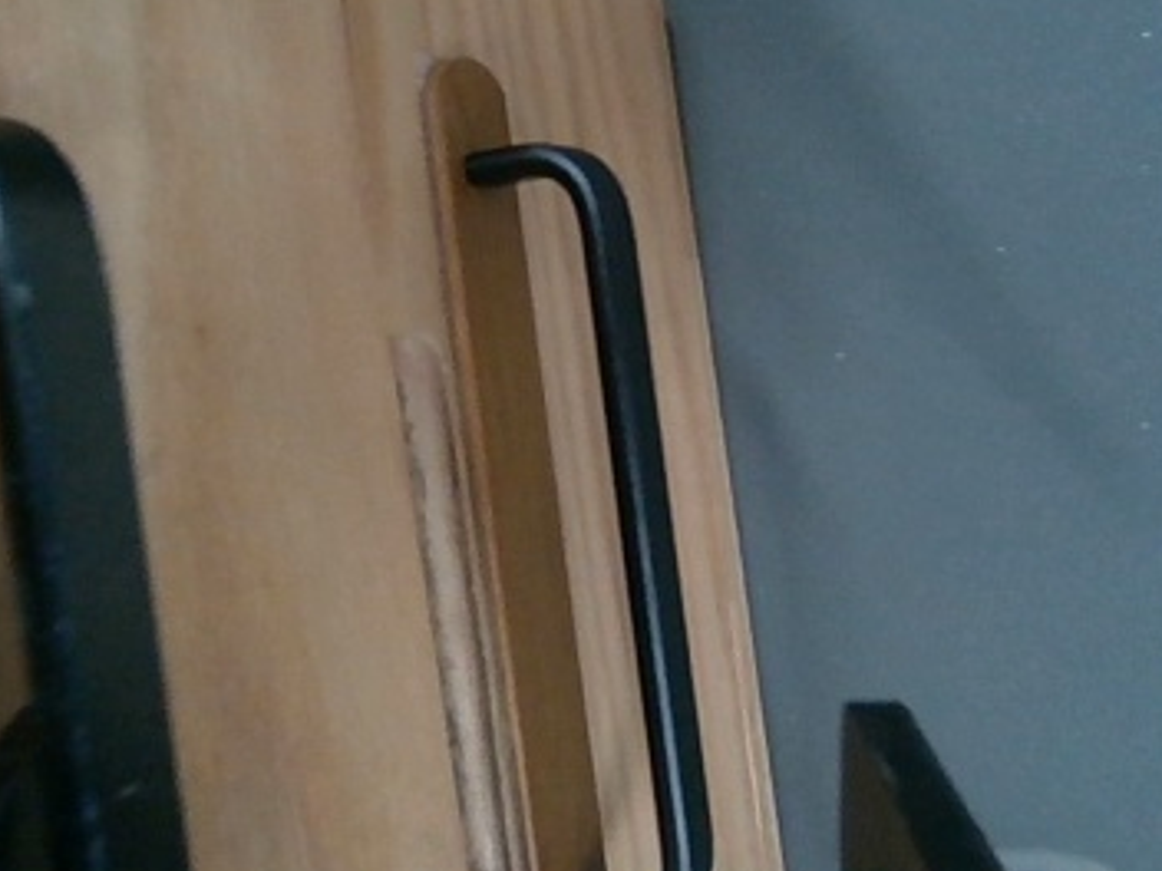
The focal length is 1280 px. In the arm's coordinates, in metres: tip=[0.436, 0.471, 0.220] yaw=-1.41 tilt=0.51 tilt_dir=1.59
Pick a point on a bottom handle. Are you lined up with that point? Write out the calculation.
Bottom handle: pixel (638, 552)
Where the gripper would land: (905, 426)
Error right in the picture ≈ -0.025 m
Error up in the picture ≈ -0.008 m
Picture right, in the arm's axes = (cos(yaw), sin(yaw)) = (cos(-1.41), sin(-1.41)) = (0.160, -0.987)
Picture up, in the arm's axes = (-sin(yaw), cos(yaw)) = (0.987, 0.160)
Move = error right × picture right + error up × picture up = -0.025 × (0.160, -0.987) + (-0.008) × (0.987, 0.160) = (-0.012, 0.023) m
Target = tip + move = (0.436, 0.471) + (-0.012, 0.023) = (0.424, 0.494) m
Length of the move = √((-0.012)² + 0.023²) = 0.026 m
Lined up (within 0.02 m)? 0.026 ≥ 0.02, so no
